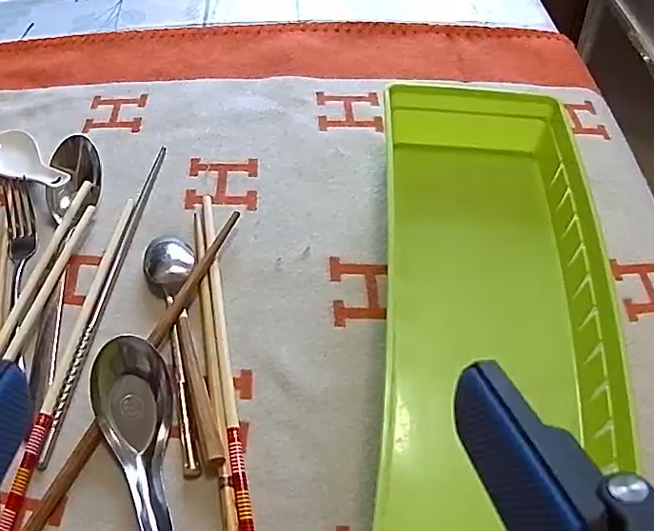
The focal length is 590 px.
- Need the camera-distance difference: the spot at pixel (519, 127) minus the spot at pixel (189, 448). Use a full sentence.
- From the viewpoint, the spot at pixel (519, 127) is farther than the spot at pixel (189, 448) by approximately 0.101 m.
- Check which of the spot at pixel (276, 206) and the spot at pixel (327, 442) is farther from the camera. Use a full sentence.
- Of the spot at pixel (276, 206) and the spot at pixel (327, 442), the more remote from the camera is the spot at pixel (276, 206).
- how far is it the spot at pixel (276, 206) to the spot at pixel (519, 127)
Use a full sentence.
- Measured in 3D, the distance from the spot at pixel (276, 206) to the spot at pixel (519, 127) is 0.169 m.
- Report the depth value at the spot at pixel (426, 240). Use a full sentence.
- In this image, the depth of the spot at pixel (426, 240) is roughly 0.338 m.
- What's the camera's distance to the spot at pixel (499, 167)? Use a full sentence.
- The camera sees the spot at pixel (499, 167) at a depth of 0.373 m.
